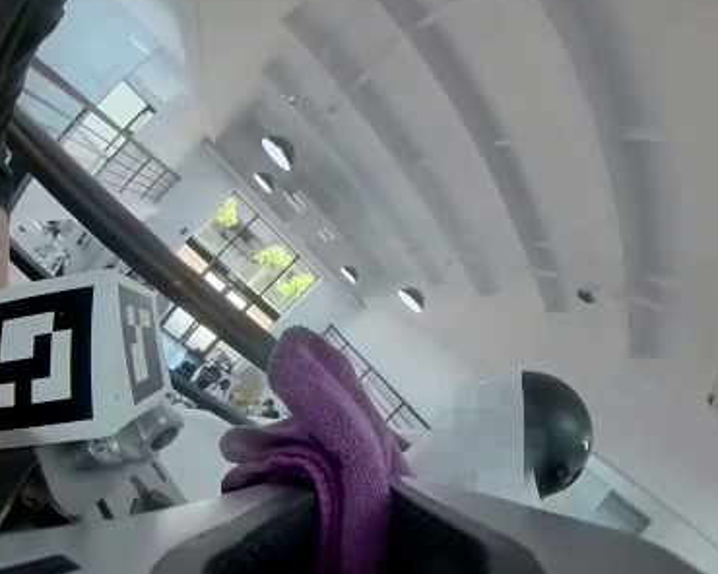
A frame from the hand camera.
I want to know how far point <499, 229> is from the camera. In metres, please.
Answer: 4.34
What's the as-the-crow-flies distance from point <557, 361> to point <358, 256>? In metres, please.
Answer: 5.12
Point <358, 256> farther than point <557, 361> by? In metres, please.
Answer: 3.50
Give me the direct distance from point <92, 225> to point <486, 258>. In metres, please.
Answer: 5.58
